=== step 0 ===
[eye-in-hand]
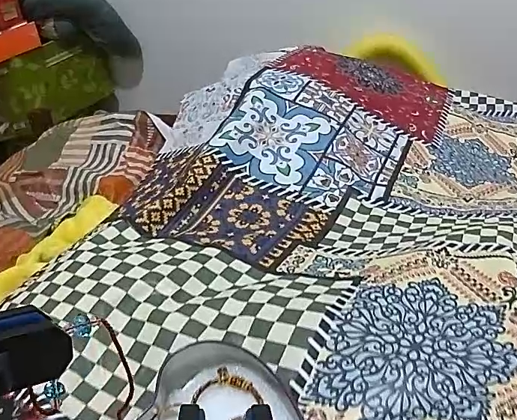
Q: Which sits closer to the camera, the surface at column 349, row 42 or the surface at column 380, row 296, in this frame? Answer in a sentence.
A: The surface at column 380, row 296 sits closer.
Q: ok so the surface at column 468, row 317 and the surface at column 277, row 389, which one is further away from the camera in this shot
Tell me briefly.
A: Farther: the surface at column 468, row 317
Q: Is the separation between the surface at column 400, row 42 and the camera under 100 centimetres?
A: No
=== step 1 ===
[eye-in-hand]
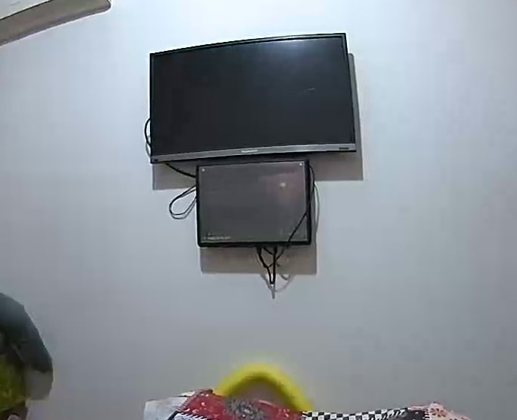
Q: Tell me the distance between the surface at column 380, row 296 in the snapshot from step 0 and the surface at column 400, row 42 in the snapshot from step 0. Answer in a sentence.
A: My estimate is 116.4 centimetres.
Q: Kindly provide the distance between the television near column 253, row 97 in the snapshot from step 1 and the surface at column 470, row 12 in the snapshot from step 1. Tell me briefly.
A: Just about 93.4 centimetres.
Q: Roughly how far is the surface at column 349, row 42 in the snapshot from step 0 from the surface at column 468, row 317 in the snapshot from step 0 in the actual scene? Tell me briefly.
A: Looks like 121.7 centimetres.
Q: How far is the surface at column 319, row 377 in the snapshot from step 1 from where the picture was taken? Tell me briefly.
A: About 157.6 centimetres.
